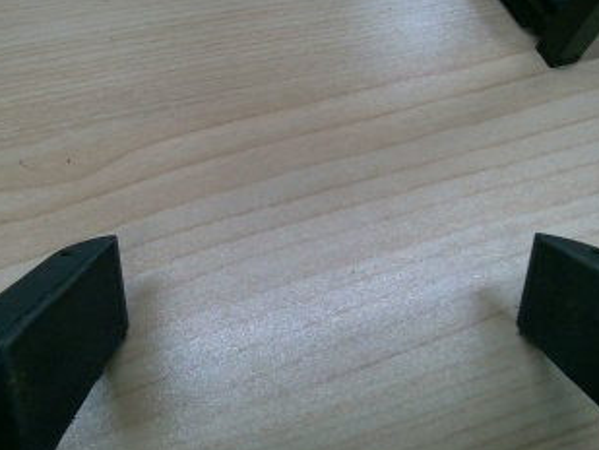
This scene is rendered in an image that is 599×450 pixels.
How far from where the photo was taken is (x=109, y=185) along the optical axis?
0.104 m

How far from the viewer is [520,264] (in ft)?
0.339

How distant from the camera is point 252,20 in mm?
137

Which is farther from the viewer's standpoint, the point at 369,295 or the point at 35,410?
the point at 369,295

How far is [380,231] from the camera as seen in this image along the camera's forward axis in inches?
4.12

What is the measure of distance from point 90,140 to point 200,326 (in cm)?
6.0

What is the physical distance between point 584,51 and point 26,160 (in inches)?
6.35

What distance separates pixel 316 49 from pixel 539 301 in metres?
0.095

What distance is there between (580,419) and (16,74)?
0.547ft

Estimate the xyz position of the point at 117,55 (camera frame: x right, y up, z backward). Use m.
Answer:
(-0.056, 0.052, -0.126)

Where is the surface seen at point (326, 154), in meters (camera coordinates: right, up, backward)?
(0.007, 0.019, -0.114)

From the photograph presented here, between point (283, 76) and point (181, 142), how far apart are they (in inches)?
1.50

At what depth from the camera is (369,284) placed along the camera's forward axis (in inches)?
3.85

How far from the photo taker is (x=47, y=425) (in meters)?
0.059

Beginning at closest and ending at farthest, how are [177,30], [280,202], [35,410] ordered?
[35,410] → [280,202] → [177,30]

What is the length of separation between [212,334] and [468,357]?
0.181ft

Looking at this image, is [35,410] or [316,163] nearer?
[35,410]

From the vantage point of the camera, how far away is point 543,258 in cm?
8.0

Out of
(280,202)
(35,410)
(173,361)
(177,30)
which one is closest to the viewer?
(35,410)

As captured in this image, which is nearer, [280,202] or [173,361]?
[173,361]

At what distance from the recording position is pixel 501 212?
11.0cm

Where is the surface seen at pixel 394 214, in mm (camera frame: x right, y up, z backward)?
(24, 3, -107)

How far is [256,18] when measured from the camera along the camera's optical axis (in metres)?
0.138
